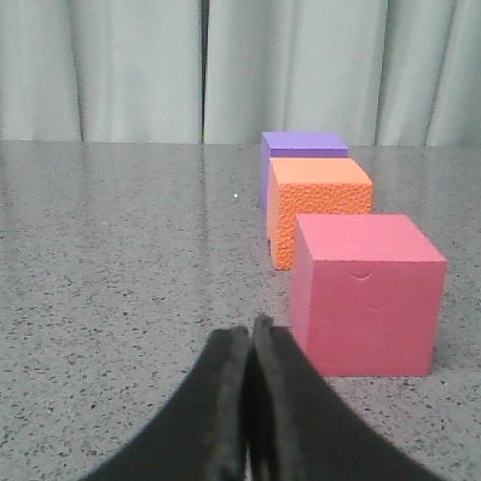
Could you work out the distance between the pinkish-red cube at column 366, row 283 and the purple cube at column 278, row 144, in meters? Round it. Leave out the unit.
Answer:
0.23
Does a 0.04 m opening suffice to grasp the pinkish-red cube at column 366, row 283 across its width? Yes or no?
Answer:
No
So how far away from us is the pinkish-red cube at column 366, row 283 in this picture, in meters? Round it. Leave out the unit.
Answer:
0.26
